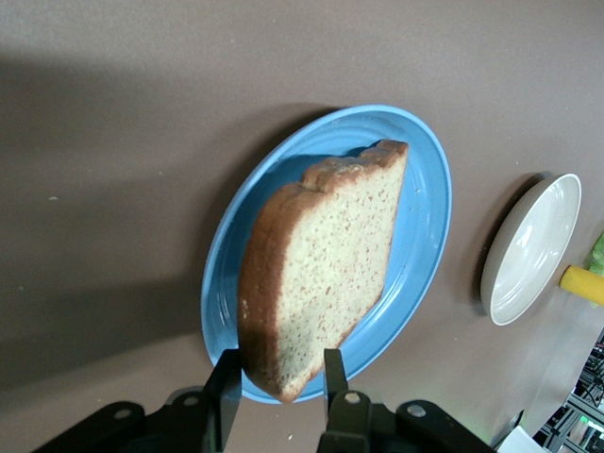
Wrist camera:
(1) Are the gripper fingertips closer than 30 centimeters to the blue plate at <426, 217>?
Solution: Yes.
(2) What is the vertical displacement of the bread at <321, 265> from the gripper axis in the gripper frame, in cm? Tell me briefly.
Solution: Roughly 4.7 centimeters up.
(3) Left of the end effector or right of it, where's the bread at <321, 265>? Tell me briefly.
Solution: The answer is right.
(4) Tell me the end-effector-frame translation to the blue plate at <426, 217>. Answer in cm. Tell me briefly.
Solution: It's 10.3 centimeters right, 6.2 centimeters up and 12.2 centimeters forward.
